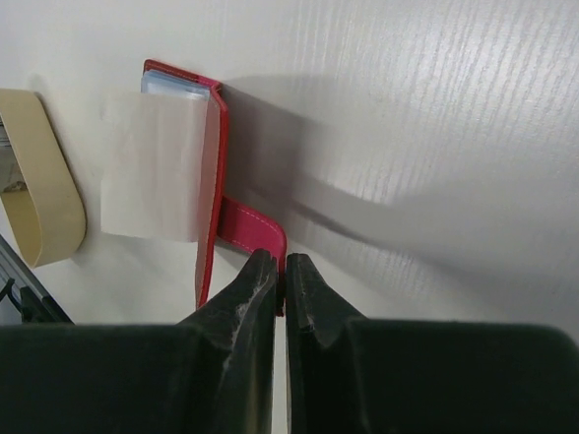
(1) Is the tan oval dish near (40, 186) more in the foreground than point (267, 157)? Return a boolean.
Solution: False
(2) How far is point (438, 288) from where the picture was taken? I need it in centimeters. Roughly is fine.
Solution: 16 cm.
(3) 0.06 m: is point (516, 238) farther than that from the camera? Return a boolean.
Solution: True
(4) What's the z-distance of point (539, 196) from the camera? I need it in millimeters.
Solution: 132 mm.
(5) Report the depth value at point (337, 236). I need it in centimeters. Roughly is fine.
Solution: 19 cm.
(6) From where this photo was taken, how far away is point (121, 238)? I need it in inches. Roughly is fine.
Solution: 13 in.
